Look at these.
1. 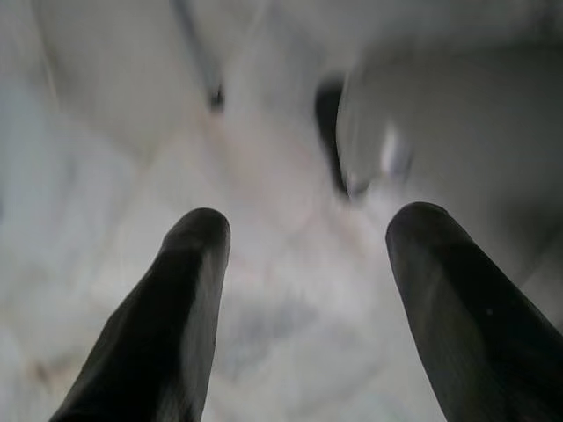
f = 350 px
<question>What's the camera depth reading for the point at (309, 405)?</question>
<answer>It's 70.7 centimeters away.</answer>
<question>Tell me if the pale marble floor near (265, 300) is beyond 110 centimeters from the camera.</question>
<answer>no</answer>
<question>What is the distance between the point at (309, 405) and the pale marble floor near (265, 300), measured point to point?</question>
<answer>Somewhere around 25.6 centimeters.</answer>
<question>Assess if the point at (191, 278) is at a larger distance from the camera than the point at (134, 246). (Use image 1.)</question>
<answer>no</answer>
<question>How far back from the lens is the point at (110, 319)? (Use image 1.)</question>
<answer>Looks like 6.4 centimeters.</answer>
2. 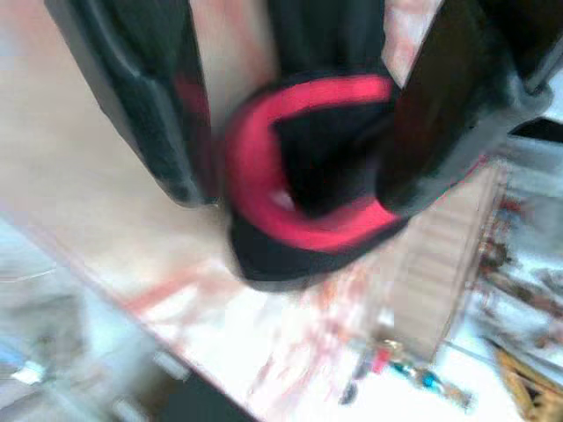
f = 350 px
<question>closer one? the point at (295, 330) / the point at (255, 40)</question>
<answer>Closer: the point at (255, 40)</answer>
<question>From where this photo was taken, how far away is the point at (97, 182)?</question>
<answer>12.0 centimeters from the camera.</answer>
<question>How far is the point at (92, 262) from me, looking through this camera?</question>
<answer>About 13.1 centimeters from the camera.</answer>
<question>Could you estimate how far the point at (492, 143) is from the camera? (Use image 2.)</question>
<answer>Close to 6.6 centimeters.</answer>
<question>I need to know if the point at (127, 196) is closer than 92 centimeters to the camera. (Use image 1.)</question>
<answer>yes</answer>
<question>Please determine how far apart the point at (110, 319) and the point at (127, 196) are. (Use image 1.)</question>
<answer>roughly 55.9 centimeters</answer>
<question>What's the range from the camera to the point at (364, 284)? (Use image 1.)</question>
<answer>60.6 centimeters or so.</answer>
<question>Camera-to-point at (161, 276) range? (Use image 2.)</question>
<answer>16.7 centimeters or so.</answer>
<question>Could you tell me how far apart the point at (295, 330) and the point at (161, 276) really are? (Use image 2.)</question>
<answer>I'd say 21.2 centimeters.</answer>
